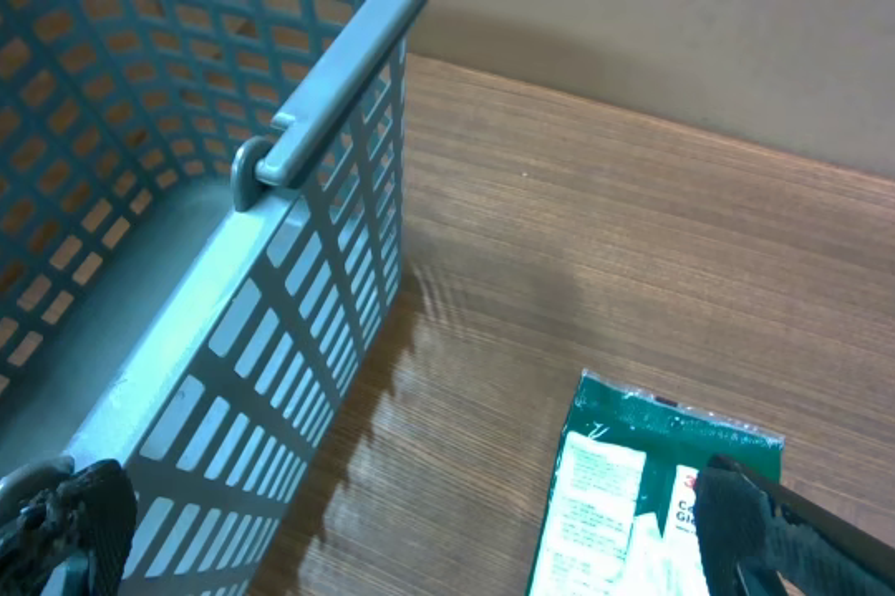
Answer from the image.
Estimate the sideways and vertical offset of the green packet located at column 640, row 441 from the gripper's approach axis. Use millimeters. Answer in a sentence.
The alignment correction needed for the green packet located at column 640, row 441 in the tool frame is 150 millimeters to the right and 171 millimeters down.
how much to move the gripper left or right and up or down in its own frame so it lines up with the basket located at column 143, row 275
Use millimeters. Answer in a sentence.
To line the gripper up with the basket located at column 143, row 275 in its own frame, it should move 223 millimeters to the left and 102 millimeters down.
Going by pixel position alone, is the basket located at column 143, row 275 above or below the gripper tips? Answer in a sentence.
The basket located at column 143, row 275 appears above the gripper tips in the camera image.
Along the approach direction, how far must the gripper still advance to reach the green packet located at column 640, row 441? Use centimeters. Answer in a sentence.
Depth-wise, along the approach, the green packet located at column 640, row 441 lies in front of the fingers by 21.0 centimeters.
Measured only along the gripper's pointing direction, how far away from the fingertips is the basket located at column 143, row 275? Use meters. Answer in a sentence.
Along the tool axis, the basket located at column 143, row 275 sits beyond the tool tip by 0.329 meters.
